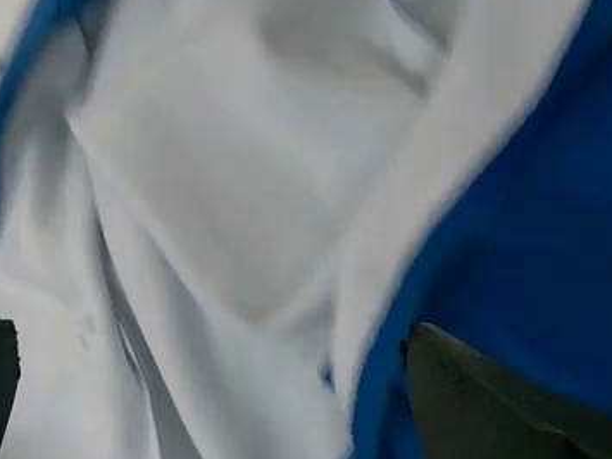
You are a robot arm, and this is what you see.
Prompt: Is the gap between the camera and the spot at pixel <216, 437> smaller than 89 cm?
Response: yes

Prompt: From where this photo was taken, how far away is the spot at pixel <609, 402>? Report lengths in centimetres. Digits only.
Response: 29.1

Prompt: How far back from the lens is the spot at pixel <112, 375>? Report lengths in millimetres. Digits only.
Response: 449

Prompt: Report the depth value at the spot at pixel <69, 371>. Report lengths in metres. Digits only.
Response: 0.460

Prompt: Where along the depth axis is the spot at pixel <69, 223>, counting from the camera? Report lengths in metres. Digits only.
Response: 0.451

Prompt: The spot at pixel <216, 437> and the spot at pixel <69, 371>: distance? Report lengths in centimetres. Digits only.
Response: 12.1

